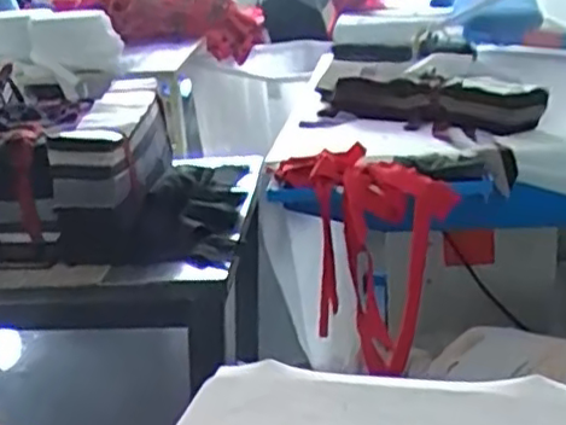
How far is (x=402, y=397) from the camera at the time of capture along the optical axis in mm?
587

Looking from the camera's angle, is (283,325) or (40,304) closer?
(40,304)

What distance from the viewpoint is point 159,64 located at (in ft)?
7.934

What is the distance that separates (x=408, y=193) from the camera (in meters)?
1.081

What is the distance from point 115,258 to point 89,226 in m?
0.058

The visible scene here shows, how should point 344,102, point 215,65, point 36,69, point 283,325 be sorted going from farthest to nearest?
point 215,65 > point 36,69 > point 344,102 > point 283,325

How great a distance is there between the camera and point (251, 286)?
137.4 cm

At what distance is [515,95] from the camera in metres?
1.290

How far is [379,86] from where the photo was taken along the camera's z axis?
58.81 inches

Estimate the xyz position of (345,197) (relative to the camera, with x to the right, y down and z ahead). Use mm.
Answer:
(93, -22, 1097)

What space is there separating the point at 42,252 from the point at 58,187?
12.8cm

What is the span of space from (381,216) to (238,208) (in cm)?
22.5

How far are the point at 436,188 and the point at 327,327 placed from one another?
0.292 m

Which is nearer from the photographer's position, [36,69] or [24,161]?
[24,161]

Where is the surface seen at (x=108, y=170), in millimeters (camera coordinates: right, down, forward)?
(-238, -57, 1007)

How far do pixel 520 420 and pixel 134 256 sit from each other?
62.4cm

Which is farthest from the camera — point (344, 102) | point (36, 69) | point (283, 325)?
point (36, 69)

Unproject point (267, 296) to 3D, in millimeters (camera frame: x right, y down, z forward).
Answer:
(-28, 151, 1338)

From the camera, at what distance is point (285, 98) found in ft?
8.186

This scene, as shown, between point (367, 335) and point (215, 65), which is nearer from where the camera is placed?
point (367, 335)

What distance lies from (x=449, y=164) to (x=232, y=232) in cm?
35.2

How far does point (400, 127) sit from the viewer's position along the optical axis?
1.485 meters

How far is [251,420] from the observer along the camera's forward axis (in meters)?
0.572
